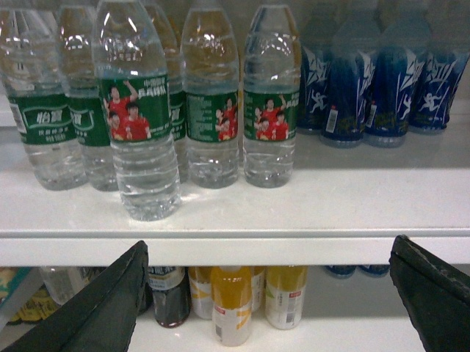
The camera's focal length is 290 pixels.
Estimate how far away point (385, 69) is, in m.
0.427
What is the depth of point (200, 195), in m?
0.351
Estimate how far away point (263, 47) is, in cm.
29.3
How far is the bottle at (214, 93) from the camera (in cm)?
30.8
